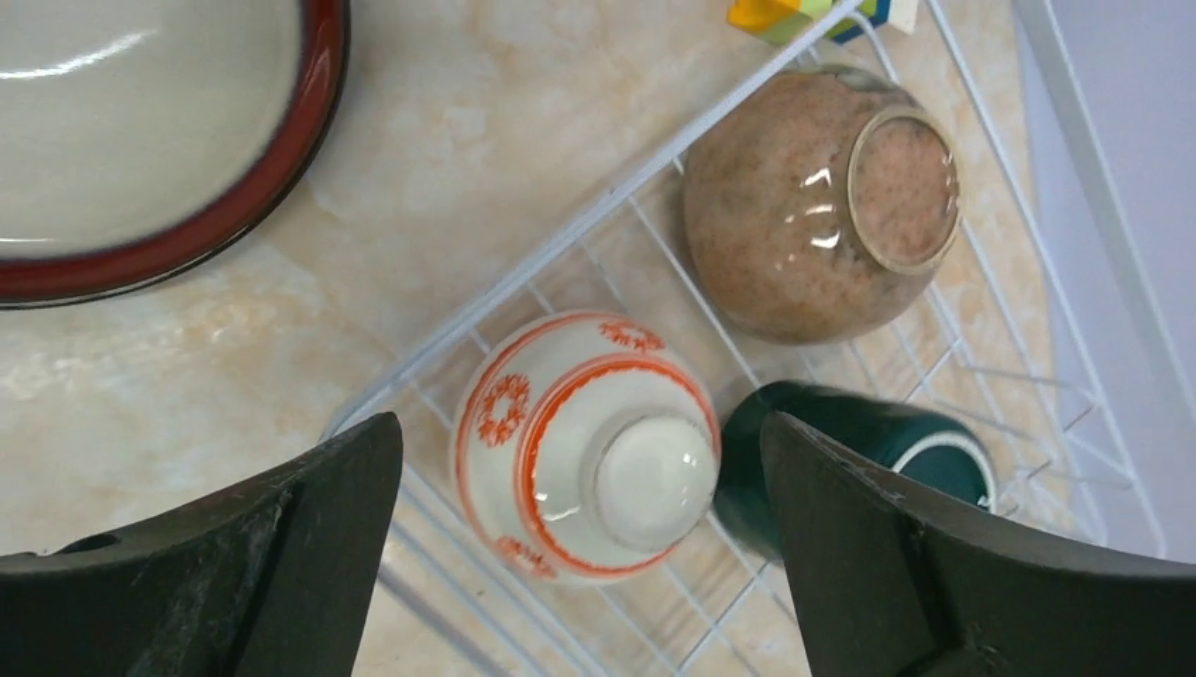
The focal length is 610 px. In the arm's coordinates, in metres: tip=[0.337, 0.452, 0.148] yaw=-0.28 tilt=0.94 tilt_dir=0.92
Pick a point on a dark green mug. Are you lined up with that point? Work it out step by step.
Dark green mug: at (855, 418)
Spot straight below the gripper: (487, 394)
Error right in the image ≈ 0.134 m
Error up in the image ≈ -0.010 m
Image right, in the arm's axes = (cos(yaw), sin(yaw)) = (cos(-0.28), sin(-0.28)) = (0.961, -0.276)
Image up, in the arm's axes = (-sin(yaw), cos(yaw)) = (0.276, 0.961)
Move = error right * image right + error up * image up = 0.134 * (0.961, -0.276) + (-0.010) * (0.276, 0.961) = (0.126, -0.047) m
New position = tip + move = (0.337, 0.452) + (0.126, -0.047) = (0.463, 0.405) m
Length of the move = sqrt(0.126^2 + (-0.047)^2) = 0.134 m
Lined up (within 0.02 m)? 0.134 >= 0.02, so no
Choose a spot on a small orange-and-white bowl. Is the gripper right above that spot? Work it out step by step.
Small orange-and-white bowl: at (586, 444)
Spot straight below the gripper: (487, 394)
Error right in the image ≈ 0.024 m
Error up in the image ≈ -0.015 m
Image right, in the arm's axes = (cos(yaw), sin(yaw)) = (cos(-0.28), sin(-0.28)) = (0.961, -0.276)
Image up, in the arm's axes = (-sin(yaw), cos(yaw)) = (0.276, 0.961)
Move = error right * image right + error up * image up = 0.024 * (0.961, -0.276) + (-0.015) * (0.276, 0.961) = (0.019, -0.021) m
New position = tip + move = (0.337, 0.452) + (0.019, -0.021) = (0.356, 0.431) m
Length of the move = sqrt(0.019^2 + (-0.021)^2) = 0.028 m
Lined up (within 0.02 m)? 0.028 >= 0.02, so no
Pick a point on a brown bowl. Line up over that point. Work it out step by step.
Brown bowl: at (820, 205)
Spot straight below the gripper: (487, 394)
Error right in the image ≈ 0.117 m
Error up in the image ≈ 0.071 m
Image right, in the arm's axes = (cos(yaw), sin(yaw)) = (cos(-0.28), sin(-0.28)) = (0.961, -0.276)
Image up, in the arm's axes = (-sin(yaw), cos(yaw)) = (0.276, 0.961)
Move = error right * image right + error up * image up = 0.117 * (0.961, -0.276) + 0.071 * (0.276, 0.961) = (0.132, 0.036) m
New position = tip + move = (0.337, 0.452) + (0.132, 0.036) = (0.469, 0.488) m
Length of the move = sqrt(0.132^2 + 0.036^2) = 0.137 m
Lined up before moving (within 0.02 m)? 0.137 >= 0.02, so no
